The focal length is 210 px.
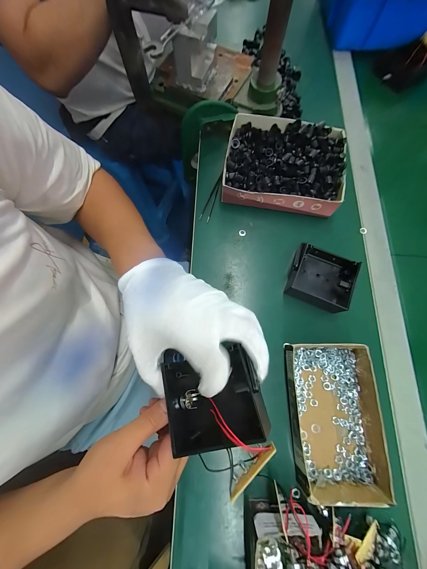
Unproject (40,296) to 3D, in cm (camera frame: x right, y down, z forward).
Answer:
(-16.9, 1.1, 20.2)

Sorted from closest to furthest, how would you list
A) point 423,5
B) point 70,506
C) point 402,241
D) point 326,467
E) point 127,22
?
point 70,506 → point 326,467 → point 127,22 → point 423,5 → point 402,241

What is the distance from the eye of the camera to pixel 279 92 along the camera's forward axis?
1.232 feet

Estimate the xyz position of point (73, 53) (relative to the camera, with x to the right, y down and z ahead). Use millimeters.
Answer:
(-243, -400, 359)

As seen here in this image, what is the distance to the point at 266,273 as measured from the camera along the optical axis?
0.348m

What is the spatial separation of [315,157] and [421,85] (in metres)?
0.377

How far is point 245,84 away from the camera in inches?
15.43

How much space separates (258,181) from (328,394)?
345 mm

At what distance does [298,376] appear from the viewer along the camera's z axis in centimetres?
30.0

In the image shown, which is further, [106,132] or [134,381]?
[106,132]

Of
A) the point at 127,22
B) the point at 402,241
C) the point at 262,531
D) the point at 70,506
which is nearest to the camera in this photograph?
the point at 70,506

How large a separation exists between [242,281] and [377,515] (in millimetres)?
348

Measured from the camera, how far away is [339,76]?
0.494 m

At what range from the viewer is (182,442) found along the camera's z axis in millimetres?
199

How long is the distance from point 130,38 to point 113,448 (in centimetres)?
62.0

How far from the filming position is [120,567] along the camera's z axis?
0.256m

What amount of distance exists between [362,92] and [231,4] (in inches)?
15.44

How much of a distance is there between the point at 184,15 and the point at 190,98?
99 mm

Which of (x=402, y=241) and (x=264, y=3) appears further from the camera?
(x=402, y=241)

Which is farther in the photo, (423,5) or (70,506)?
(423,5)

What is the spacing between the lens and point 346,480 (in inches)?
10.48

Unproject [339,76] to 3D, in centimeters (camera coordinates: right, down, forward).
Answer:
(29.9, -49.5, 49.3)

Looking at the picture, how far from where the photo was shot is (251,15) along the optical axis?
1.789 feet
